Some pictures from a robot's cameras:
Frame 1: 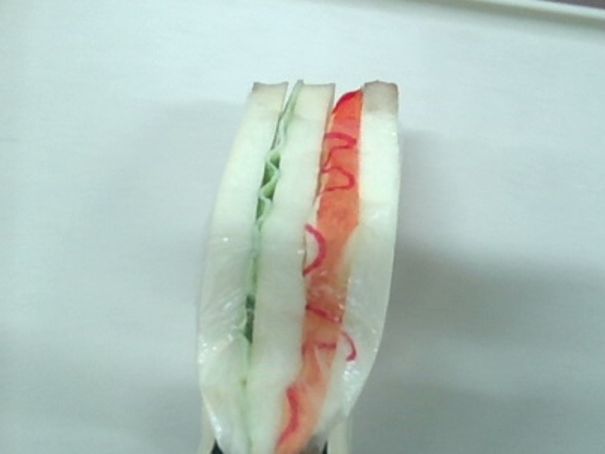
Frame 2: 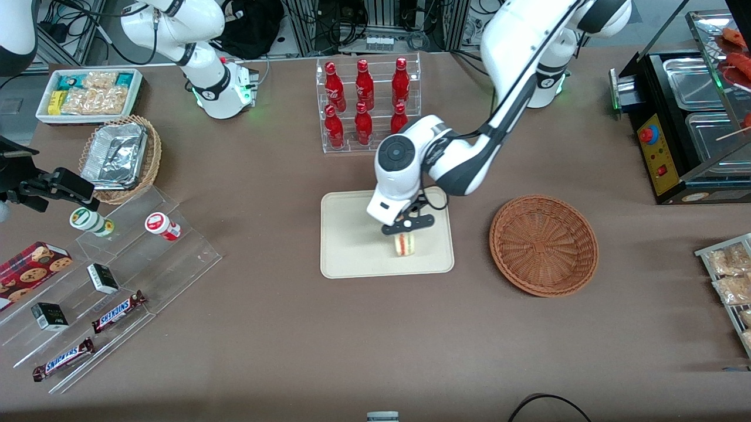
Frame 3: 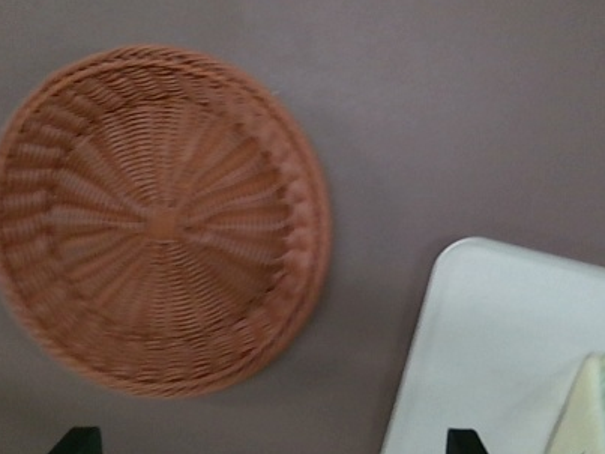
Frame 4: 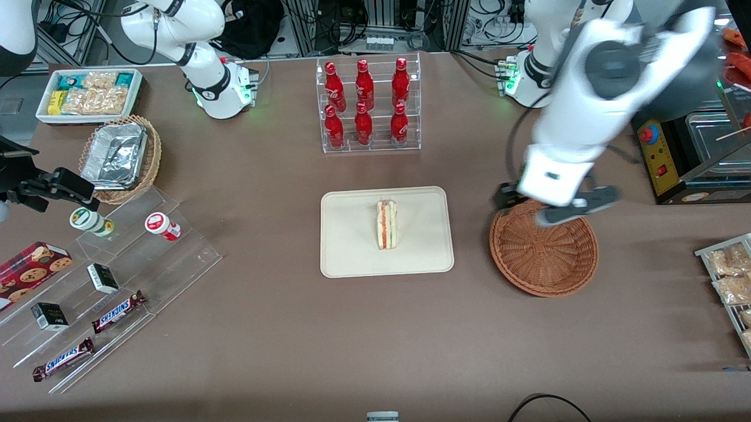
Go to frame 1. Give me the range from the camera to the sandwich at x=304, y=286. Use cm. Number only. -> 13.4
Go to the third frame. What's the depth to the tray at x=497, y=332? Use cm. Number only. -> 52.7
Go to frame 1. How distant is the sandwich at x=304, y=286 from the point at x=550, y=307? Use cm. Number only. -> 15.2
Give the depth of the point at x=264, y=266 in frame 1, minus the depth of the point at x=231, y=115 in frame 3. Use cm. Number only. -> -36.9
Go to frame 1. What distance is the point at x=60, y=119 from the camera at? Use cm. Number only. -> 24.6
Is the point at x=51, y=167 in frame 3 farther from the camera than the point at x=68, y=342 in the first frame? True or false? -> true
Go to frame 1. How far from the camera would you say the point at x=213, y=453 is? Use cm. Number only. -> 13.0
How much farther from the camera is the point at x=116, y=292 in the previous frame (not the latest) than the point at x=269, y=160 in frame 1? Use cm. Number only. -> 38.2
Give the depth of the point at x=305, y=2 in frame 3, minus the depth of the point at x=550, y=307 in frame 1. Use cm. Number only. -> 26.9
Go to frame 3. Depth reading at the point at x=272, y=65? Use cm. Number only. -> 51.8
